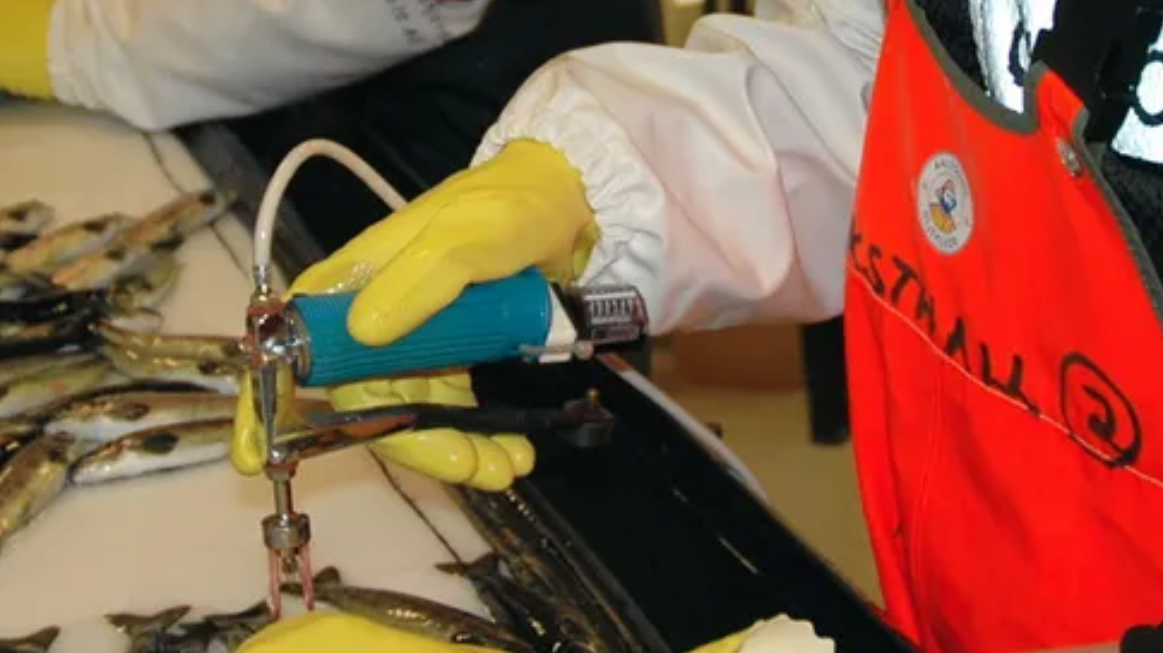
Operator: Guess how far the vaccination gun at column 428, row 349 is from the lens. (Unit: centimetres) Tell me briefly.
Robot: Maybe 129 centimetres.
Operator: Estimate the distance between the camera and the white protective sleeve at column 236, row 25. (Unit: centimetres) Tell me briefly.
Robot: 187 centimetres, roughly.
